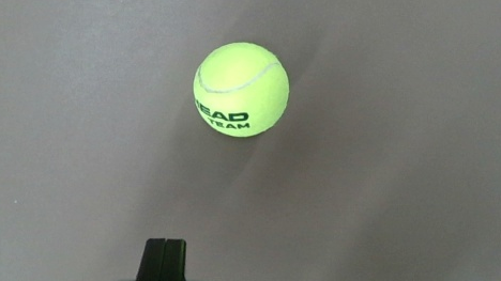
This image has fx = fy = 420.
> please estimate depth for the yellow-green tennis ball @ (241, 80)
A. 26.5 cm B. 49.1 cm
A. 26.5 cm
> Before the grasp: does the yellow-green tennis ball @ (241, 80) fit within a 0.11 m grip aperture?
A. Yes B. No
A. Yes
